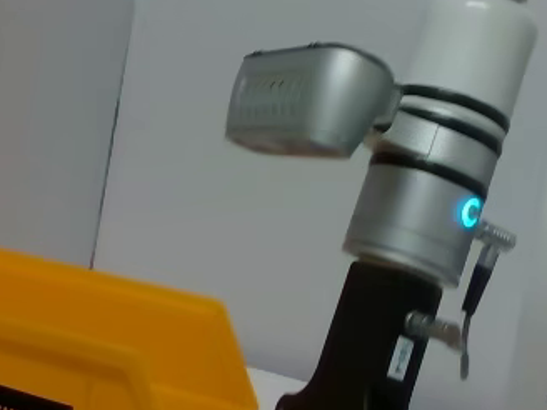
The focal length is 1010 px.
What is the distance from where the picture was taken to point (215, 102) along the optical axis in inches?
37.01

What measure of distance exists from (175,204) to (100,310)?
31.9 centimetres

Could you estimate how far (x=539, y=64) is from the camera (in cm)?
88.0

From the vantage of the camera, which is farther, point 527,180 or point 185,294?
point 527,180

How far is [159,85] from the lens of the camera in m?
0.949

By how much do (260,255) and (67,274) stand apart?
317 mm

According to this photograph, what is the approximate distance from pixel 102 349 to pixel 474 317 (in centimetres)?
48.0

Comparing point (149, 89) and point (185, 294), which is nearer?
point (185, 294)

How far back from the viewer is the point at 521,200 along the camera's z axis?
895 millimetres

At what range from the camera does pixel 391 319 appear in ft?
1.641

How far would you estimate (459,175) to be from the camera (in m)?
0.507

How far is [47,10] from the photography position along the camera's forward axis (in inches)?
31.60

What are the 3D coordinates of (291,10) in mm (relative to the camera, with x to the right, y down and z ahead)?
(16, -177, 917)

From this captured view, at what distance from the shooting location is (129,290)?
642mm

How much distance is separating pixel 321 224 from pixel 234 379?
318mm

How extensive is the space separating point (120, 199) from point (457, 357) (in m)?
0.342

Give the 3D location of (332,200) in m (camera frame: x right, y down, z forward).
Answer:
(0.054, -0.004, 0.927)

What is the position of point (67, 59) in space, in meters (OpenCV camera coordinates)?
(-0.174, -0.124, 0.850)

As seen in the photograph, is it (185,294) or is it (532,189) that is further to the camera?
(532,189)

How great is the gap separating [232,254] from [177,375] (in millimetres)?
317

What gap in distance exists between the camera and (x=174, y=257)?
3.159 ft
